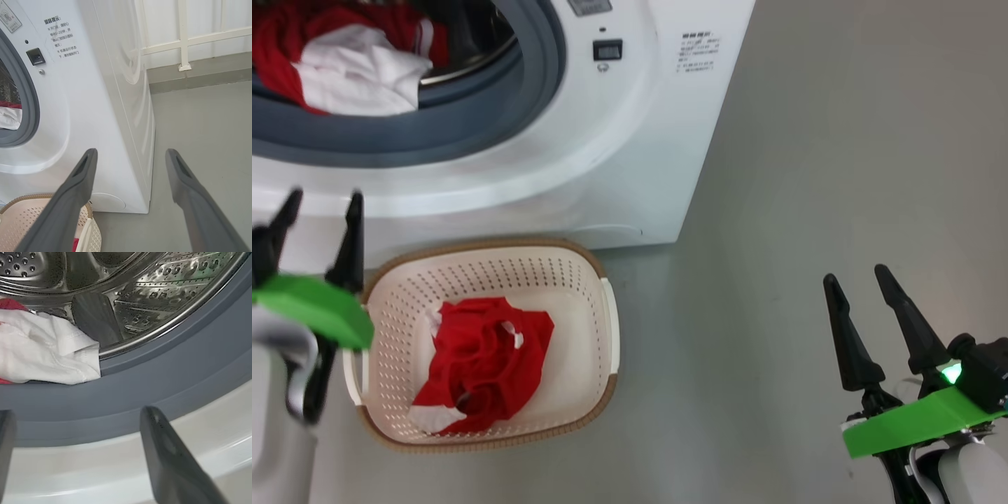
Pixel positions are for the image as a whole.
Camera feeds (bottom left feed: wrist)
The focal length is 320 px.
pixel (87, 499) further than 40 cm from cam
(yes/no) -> no
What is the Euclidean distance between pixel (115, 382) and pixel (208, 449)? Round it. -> Just about 9 cm.
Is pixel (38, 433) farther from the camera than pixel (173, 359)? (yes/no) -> no
